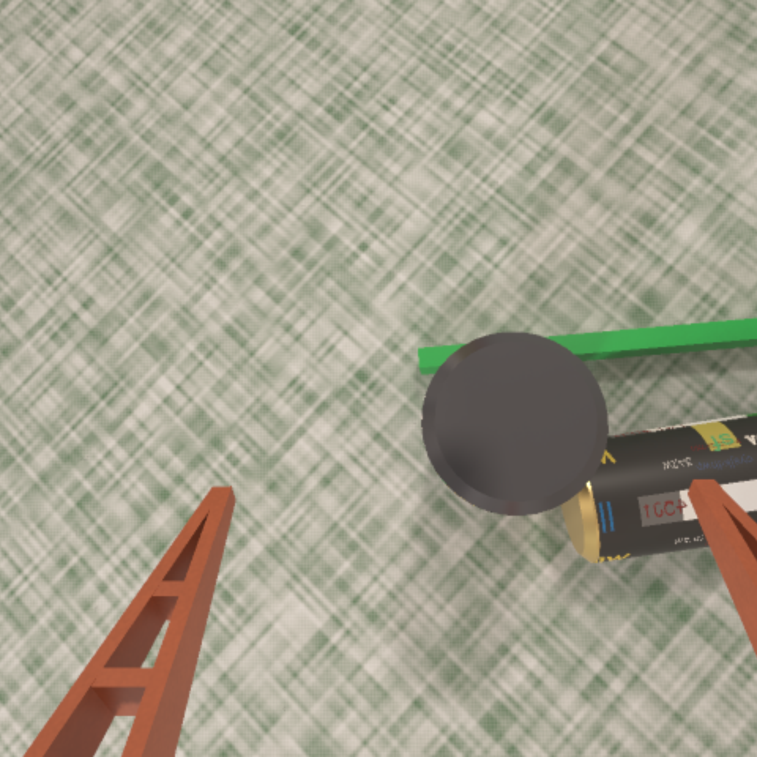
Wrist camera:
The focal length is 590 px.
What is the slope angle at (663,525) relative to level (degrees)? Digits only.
29
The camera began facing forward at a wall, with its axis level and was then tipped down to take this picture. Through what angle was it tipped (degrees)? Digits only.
78
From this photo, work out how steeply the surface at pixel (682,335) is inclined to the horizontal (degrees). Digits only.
0
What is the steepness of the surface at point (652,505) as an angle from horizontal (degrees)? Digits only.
9
